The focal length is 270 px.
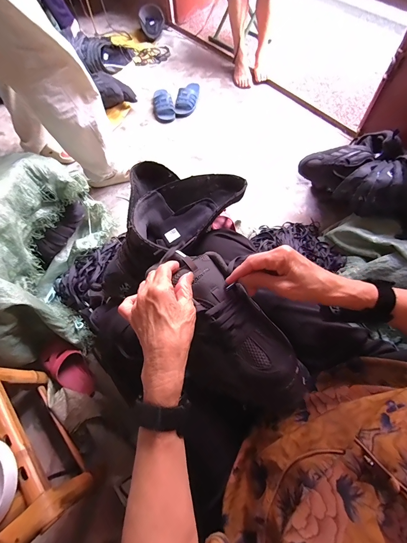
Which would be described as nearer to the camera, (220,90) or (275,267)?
(275,267)

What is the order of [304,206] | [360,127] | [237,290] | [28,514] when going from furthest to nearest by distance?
[360,127], [304,206], [28,514], [237,290]

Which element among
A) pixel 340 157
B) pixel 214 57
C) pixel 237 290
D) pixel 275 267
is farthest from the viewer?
pixel 214 57

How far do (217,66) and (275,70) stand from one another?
0.35 meters

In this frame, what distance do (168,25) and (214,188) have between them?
1.93m

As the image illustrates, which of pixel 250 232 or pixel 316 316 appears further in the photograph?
pixel 250 232

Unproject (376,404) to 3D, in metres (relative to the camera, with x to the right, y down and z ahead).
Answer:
(0.195, 0.150, 0.302)

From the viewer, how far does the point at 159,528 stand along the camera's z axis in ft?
0.74

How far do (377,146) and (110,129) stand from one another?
973 millimetres

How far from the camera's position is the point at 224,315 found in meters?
0.35

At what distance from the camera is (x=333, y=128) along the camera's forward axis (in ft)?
4.15

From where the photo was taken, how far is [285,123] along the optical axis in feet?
4.34

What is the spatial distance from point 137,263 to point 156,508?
0.38 meters

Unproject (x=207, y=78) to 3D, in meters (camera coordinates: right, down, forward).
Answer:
(0.020, -1.087, 1.512)

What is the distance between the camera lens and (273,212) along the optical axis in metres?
1.08

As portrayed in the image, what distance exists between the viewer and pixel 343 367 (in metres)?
0.37

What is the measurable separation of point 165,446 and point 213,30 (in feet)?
7.62

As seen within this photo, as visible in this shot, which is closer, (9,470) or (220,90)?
(9,470)

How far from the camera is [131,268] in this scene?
52.6cm

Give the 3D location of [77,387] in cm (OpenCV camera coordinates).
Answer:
(-37.1, 33.9, 78.9)

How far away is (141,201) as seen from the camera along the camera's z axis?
1.746ft

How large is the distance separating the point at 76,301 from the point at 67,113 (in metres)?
0.63

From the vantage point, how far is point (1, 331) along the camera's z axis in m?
0.66
